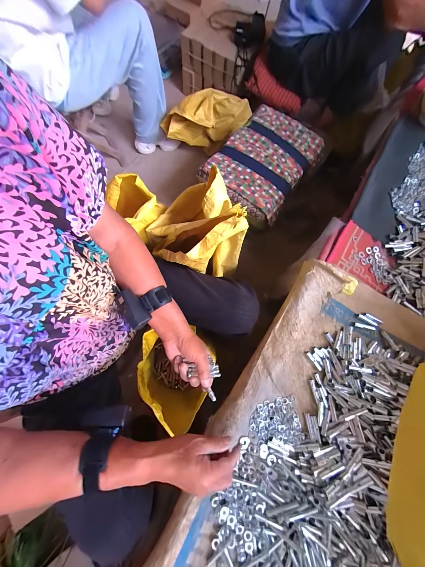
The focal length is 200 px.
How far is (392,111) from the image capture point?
28.22 inches

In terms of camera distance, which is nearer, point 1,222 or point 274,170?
point 1,222

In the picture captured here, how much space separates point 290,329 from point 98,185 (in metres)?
0.41

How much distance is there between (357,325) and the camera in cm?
44.5

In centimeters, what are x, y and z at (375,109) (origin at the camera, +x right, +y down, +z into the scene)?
(67.2, -71.8, 84.5)

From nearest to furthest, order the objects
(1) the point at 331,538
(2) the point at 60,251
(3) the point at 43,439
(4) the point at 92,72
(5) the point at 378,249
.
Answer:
(2) the point at 60,251, (3) the point at 43,439, (1) the point at 331,538, (5) the point at 378,249, (4) the point at 92,72

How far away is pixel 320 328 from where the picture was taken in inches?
17.05

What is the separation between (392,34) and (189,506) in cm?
140.6

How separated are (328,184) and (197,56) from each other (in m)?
0.94

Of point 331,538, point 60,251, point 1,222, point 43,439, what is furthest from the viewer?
point 331,538

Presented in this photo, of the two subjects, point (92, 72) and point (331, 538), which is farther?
point (92, 72)

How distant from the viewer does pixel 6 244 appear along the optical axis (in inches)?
7.31

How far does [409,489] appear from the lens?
11.69 inches

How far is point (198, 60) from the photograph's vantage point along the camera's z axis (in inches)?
42.10

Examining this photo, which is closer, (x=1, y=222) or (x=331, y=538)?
(x=1, y=222)

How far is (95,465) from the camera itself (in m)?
0.28

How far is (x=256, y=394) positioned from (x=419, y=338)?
379mm

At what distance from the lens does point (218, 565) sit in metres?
0.33

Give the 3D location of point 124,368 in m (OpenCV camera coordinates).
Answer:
(-0.346, 0.335, 0.808)

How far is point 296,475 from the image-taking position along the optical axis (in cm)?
35.5

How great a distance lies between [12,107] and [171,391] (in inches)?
28.84

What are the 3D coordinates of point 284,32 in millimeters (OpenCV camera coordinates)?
(277, -966, 789)

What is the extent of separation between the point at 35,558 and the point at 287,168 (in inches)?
58.41
